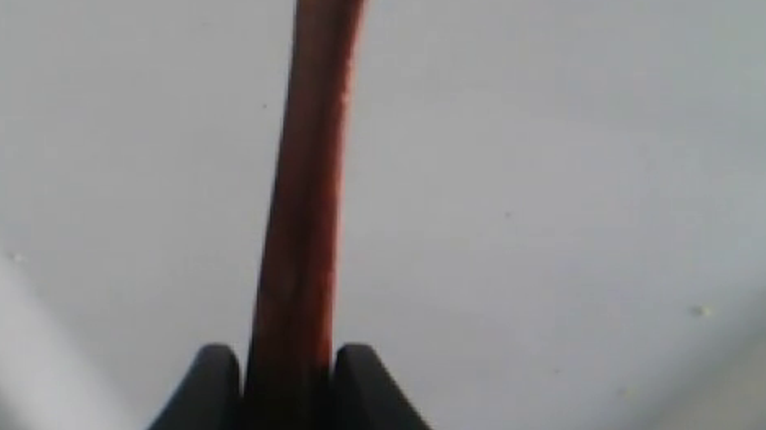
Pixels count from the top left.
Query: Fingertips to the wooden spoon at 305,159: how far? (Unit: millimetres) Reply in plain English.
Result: 38 mm away.
